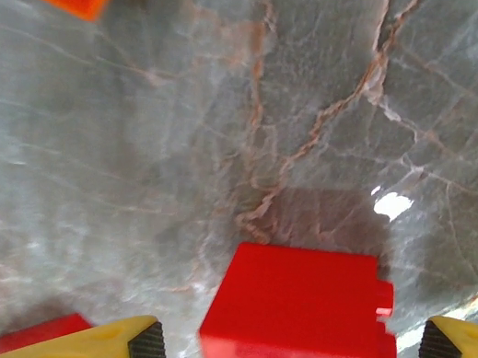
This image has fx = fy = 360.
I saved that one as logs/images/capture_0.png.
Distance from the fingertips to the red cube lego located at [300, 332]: 16 millimeters.
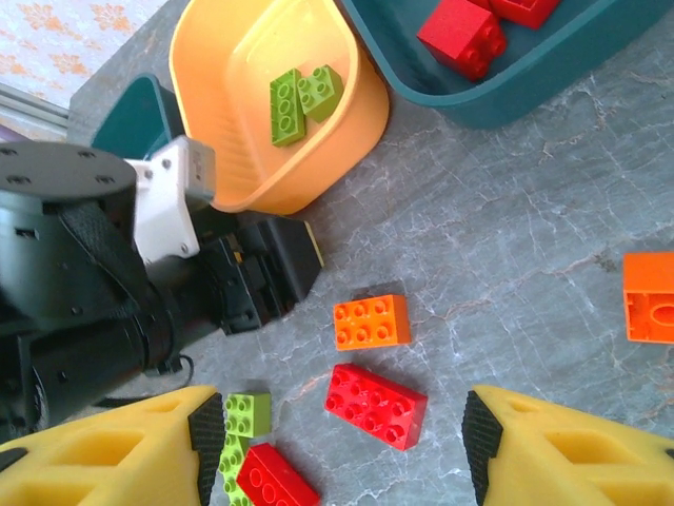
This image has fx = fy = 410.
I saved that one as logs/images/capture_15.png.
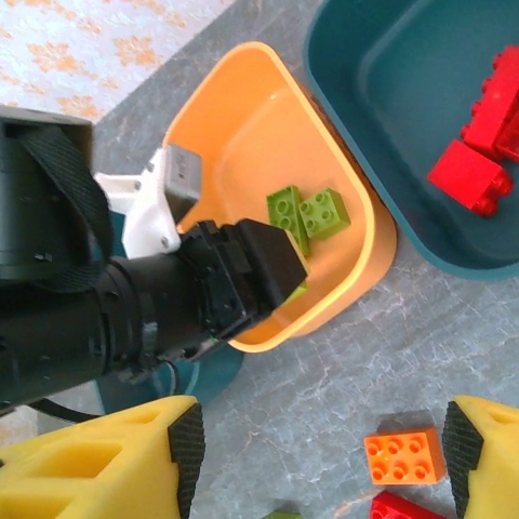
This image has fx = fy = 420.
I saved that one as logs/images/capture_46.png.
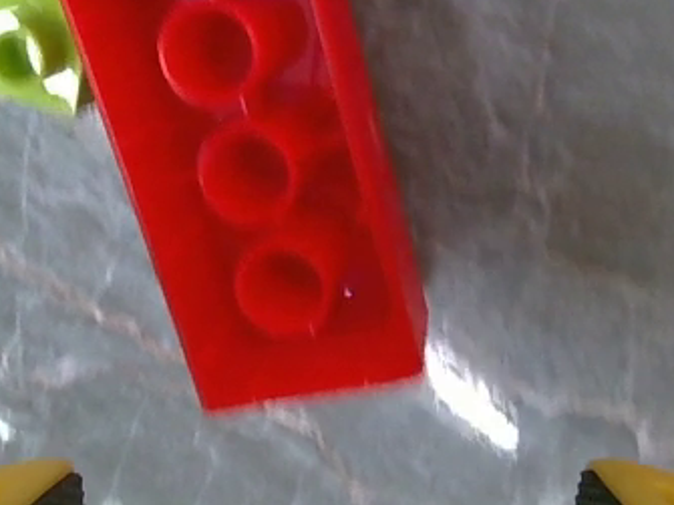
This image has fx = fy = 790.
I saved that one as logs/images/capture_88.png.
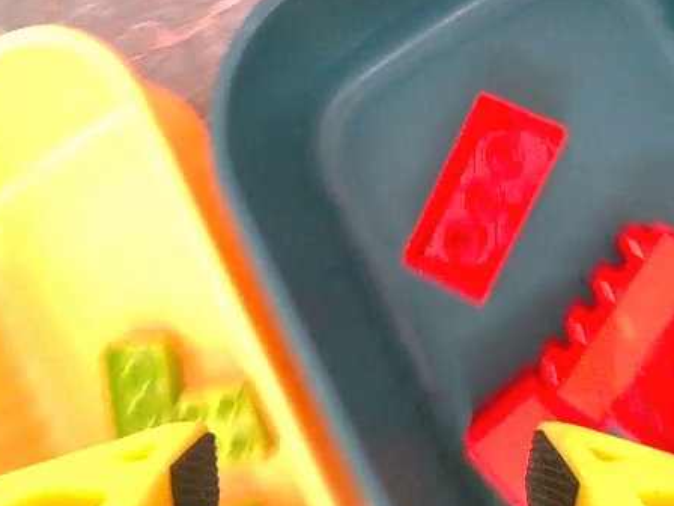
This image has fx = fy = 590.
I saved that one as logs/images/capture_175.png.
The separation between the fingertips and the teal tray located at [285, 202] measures 120 millimeters.
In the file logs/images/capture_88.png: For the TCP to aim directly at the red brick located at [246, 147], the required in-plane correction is 10 millimeters left and 34 millimeters up.
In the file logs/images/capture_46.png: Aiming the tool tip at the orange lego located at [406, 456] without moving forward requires 57 millimeters right and 174 millimeters down.
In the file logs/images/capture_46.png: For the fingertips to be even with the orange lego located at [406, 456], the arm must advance 128 millimeters.
